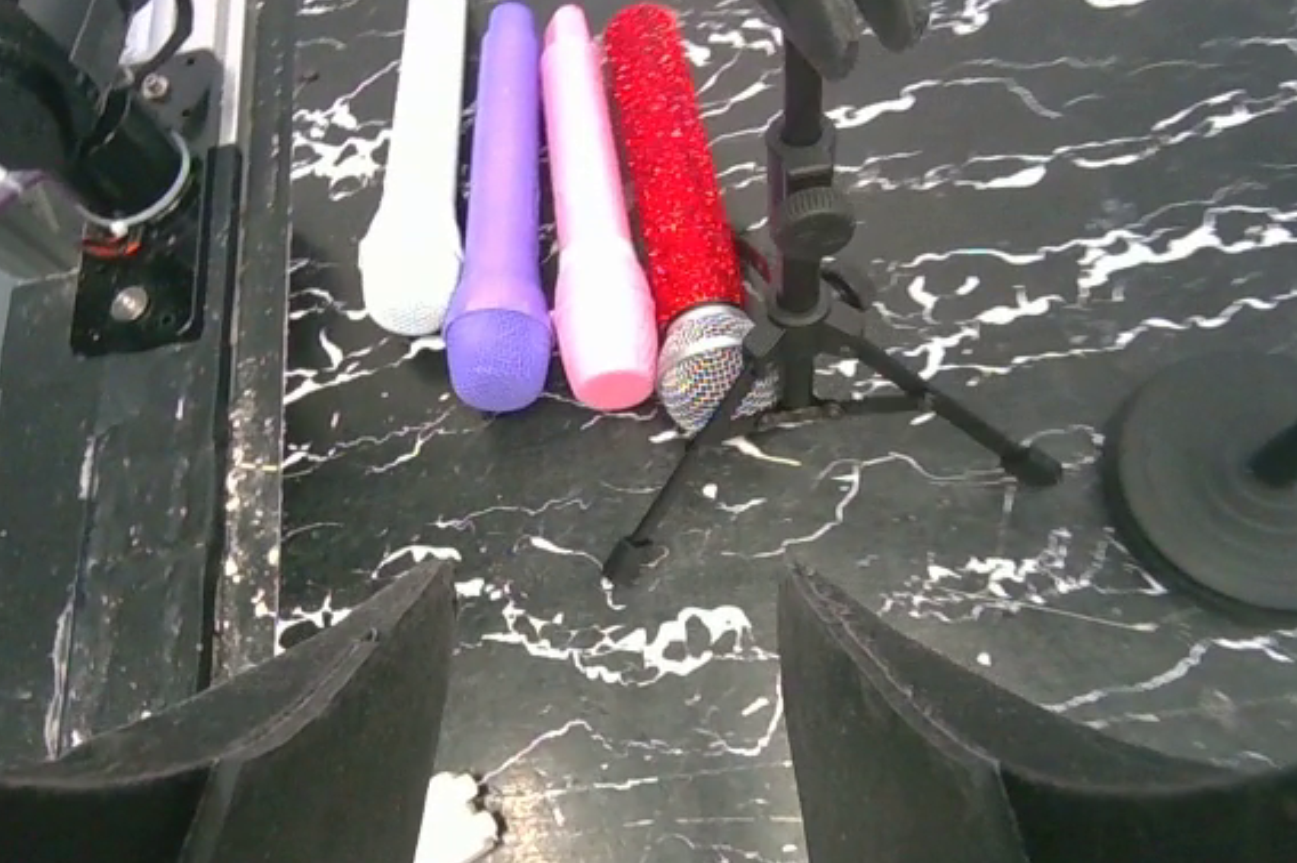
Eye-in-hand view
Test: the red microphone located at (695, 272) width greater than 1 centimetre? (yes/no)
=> yes
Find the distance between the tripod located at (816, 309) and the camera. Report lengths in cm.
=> The camera is 29.8 centimetres from the tripod located at (816, 309).
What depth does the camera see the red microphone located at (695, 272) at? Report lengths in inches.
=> It's roughly 14.6 inches from the lens.
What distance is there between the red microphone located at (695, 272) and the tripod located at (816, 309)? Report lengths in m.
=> Best guess: 0.086 metres.
